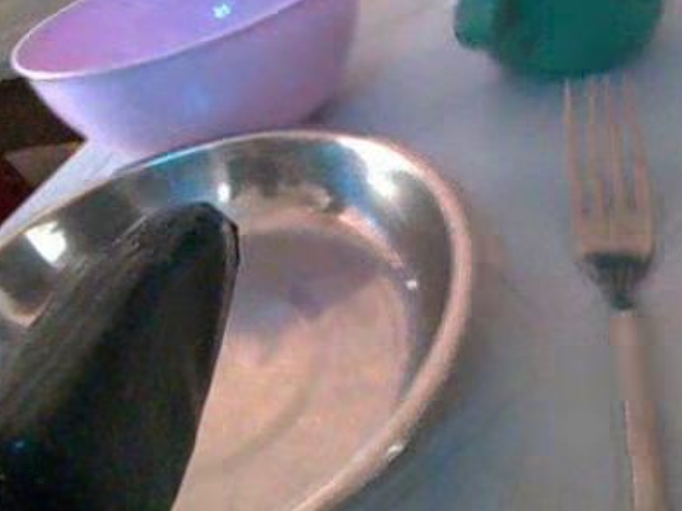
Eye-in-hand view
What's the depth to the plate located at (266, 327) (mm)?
206 mm
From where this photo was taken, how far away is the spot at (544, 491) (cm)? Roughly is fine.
15 cm
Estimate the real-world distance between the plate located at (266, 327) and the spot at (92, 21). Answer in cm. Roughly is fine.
19 cm
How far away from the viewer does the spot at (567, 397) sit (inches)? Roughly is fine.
6 in
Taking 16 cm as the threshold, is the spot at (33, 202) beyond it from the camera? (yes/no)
yes
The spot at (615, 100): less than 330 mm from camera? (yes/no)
yes
